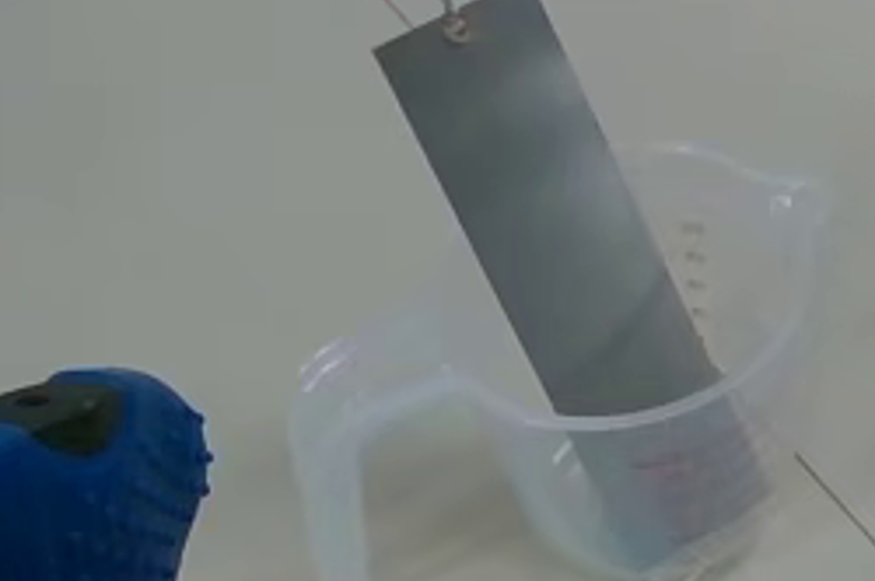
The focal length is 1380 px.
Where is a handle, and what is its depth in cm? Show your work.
Position in the image: (365, 383)
Endpoints: (309, 536), (417, 305)
Apparent span = sqrt((417 - 309)**2 + (536 - 305)**2) = 255 px
Actual span ~ 6.7 cm
Distance from the camera = focal length * actual span / apparent span = 1380 * 6.7 / 255 = 36.3 cm
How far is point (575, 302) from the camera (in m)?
0.355
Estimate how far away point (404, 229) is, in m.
0.475
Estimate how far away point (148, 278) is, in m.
0.468
